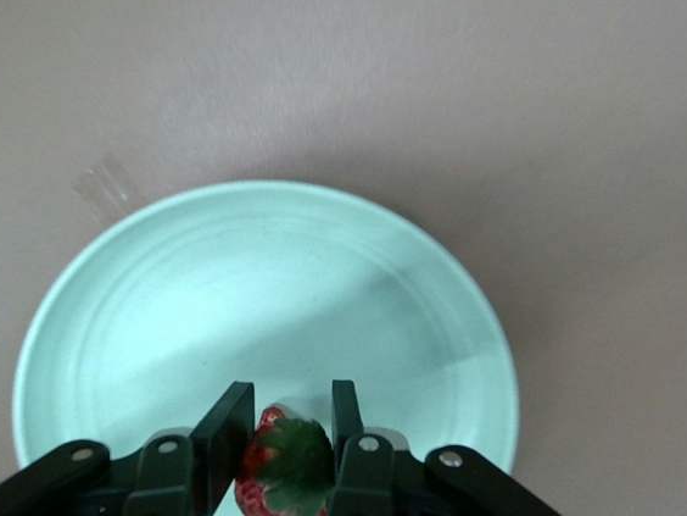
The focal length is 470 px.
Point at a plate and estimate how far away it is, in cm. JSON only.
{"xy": [285, 287], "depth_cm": 19.8}
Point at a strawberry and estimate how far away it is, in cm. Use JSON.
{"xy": [285, 472], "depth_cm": 13.7}
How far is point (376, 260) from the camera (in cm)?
19.1
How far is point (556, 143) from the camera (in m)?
0.20
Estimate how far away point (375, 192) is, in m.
0.20
